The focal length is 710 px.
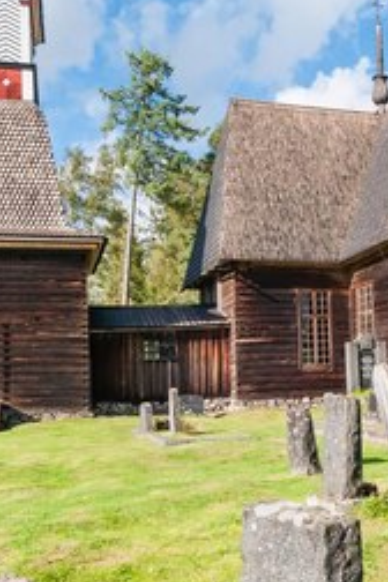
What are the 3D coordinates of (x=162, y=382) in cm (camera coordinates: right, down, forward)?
(-97, 300, 2289)

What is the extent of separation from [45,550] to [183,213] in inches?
1361

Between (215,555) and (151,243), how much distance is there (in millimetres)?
36999

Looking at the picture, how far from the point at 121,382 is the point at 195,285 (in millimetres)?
5545

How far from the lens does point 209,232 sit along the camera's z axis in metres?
25.5

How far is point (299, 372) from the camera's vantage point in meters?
22.8

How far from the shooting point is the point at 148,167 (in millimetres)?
42232

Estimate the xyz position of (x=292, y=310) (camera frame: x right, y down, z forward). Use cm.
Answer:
(325, 69, 2310)

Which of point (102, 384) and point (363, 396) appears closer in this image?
point (363, 396)

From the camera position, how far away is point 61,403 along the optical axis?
21.1 m

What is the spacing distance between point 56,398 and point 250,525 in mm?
18722

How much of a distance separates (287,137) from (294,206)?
131 inches

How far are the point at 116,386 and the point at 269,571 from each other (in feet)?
66.6

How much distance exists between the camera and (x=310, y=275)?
76.6ft

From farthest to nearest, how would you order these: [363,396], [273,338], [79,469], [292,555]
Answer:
[273,338], [363,396], [79,469], [292,555]

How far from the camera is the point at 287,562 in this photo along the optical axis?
108 inches

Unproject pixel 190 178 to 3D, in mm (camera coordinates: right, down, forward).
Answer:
(-109, -6323, 41500)

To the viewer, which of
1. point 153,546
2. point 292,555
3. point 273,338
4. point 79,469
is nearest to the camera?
point 292,555

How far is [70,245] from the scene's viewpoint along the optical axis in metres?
21.3

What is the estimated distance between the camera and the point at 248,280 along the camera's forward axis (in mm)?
22871

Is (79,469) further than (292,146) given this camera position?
No

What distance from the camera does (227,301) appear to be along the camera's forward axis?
23.4 metres

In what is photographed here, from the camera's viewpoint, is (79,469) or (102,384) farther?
(102,384)
